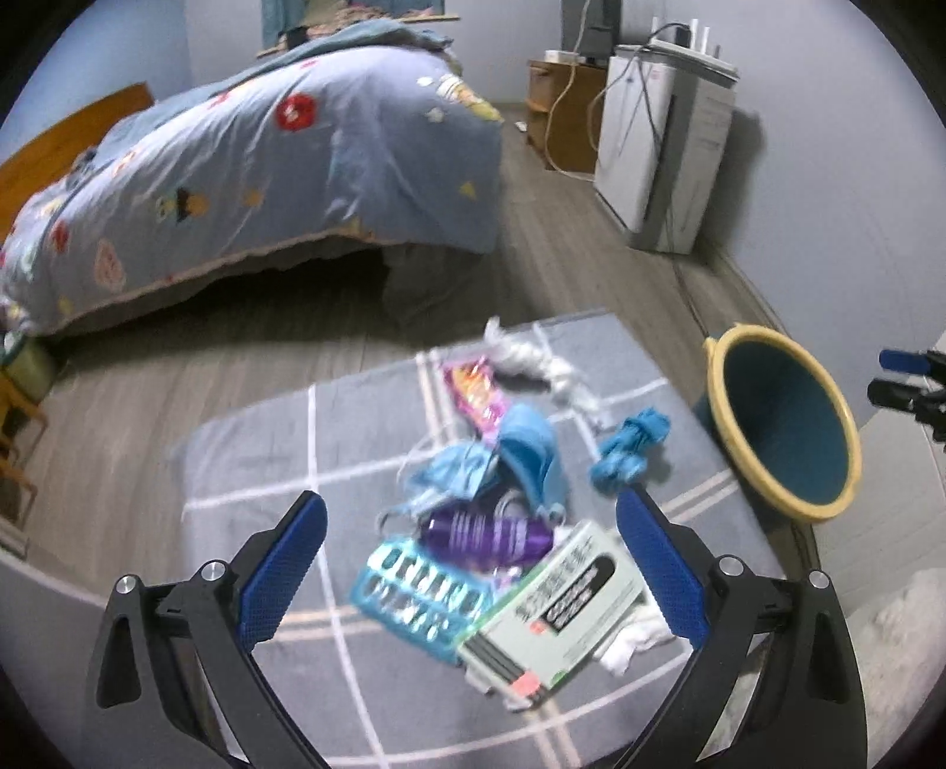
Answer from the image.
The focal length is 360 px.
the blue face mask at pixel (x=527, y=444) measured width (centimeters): 3.5
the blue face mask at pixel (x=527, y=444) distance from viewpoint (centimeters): 23.9
